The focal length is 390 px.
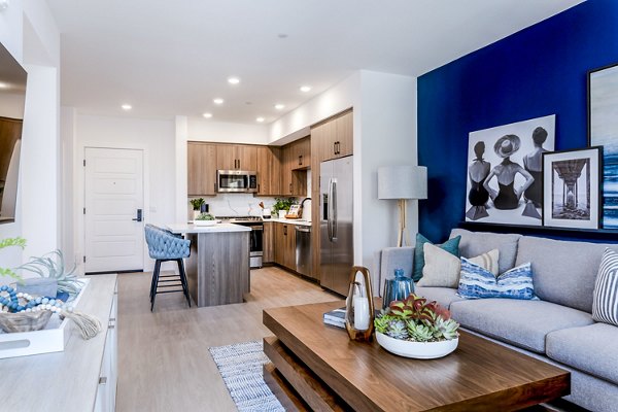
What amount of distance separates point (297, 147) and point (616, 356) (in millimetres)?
5566

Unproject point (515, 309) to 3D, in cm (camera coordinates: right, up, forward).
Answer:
(134, -67, 254)

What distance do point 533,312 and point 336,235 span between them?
8.83 feet

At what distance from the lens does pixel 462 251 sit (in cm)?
359

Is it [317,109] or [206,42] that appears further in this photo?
[317,109]

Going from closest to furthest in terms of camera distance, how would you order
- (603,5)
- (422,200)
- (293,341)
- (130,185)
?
(293,341) → (603,5) → (422,200) → (130,185)

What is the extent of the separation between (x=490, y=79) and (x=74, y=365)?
395 centimetres

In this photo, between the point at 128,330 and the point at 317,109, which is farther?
the point at 317,109

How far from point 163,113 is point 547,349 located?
6111 mm

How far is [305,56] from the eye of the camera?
13.0 feet

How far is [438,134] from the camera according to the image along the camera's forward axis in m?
4.41

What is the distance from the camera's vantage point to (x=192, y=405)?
2.28m

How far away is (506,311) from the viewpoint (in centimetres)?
253

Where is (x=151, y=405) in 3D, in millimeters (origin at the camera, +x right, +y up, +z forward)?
(-910, -1155, 2279)

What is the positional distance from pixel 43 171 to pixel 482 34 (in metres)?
3.83

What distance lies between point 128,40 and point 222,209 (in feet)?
13.4

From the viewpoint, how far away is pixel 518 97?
11.5ft

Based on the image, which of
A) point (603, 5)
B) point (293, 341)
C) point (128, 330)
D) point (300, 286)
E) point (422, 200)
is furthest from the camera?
point (300, 286)

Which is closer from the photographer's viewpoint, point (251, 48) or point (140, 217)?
point (251, 48)

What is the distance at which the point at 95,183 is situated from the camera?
650cm

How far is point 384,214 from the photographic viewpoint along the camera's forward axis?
454 cm

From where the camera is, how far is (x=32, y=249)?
3021 mm

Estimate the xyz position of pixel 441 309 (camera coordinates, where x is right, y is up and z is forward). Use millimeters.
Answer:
(591, -462, 1755)
